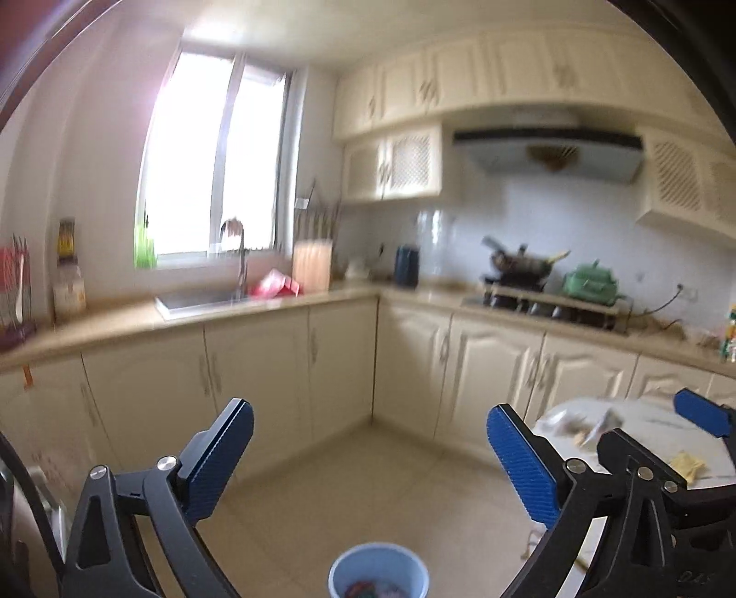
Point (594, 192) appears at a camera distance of 105.8cm.
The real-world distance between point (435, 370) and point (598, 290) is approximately 76.0cm.
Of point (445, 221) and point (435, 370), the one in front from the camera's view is point (435, 370).
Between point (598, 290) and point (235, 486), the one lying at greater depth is point (235, 486).
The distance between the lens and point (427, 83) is 113.0cm.
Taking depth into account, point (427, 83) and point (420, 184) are 60.2cm apart.
